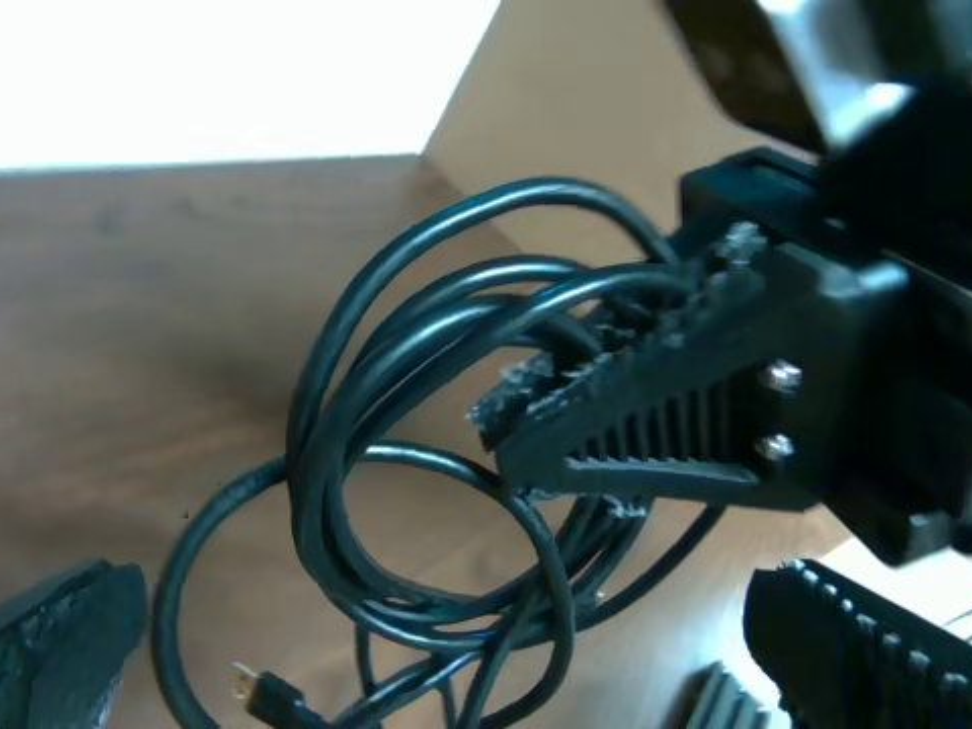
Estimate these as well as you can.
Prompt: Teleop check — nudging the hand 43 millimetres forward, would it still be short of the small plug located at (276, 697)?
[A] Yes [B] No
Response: A

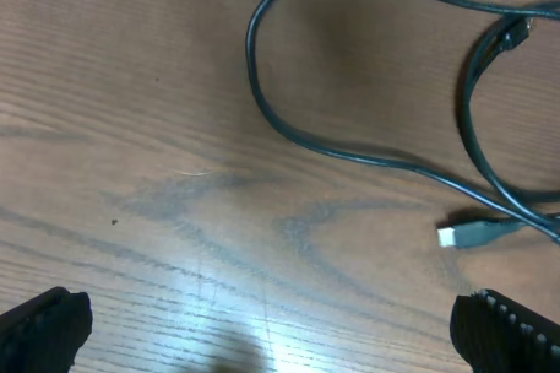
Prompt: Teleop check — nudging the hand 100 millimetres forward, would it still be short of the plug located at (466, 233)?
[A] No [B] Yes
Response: B

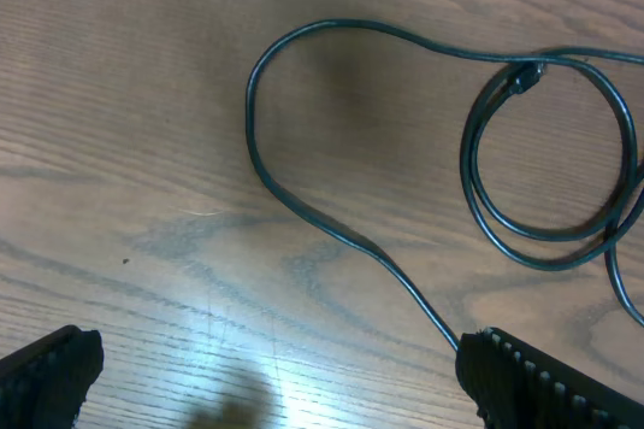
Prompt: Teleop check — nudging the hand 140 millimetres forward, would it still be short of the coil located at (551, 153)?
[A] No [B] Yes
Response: B

